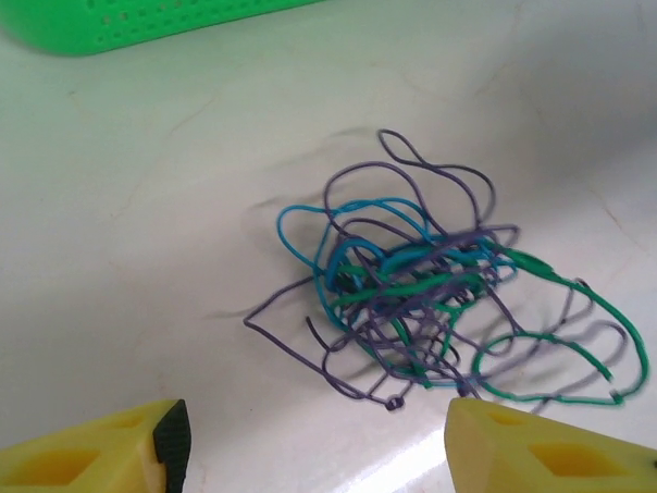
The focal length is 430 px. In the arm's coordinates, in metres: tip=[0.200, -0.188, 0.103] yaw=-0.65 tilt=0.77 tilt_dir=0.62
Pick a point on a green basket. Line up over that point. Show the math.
Green basket: pixel (56, 26)
Going straight down, the gripper lands at: (257, 402)
Gap right in the picture ≈ -0.088 m
Gap up in the picture ≈ 0.143 m
Picture right, in the arm's axes = (cos(yaw), sin(yaw)) = (cos(-0.65), sin(-0.65)) = (0.796, -0.605)
Picture up, in the arm's axes = (-sin(yaw), cos(yaw)) = (0.605, 0.796)
Move = gap right × picture right + gap up × picture up = -0.088 × (0.796, -0.605) + 0.143 × (0.605, 0.796) = (0.016, 0.167) m
Target = tip + move = (0.200, -0.188) + (0.016, 0.167) = (0.216, -0.021) m
Distance to move = √(0.016² + 0.167²) = 0.168 m
Lined up before the move (within 0.02 m)? 0.168 ≥ 0.02, so no
